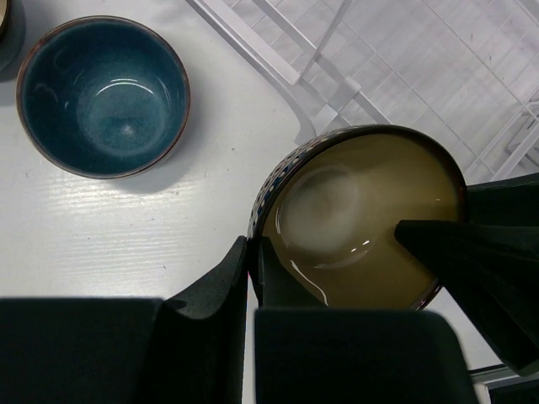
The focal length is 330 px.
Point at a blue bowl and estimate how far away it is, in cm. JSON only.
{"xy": [104, 94], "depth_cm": 33.0}
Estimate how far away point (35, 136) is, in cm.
26.8
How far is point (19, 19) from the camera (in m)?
0.29
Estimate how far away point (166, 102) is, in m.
0.33
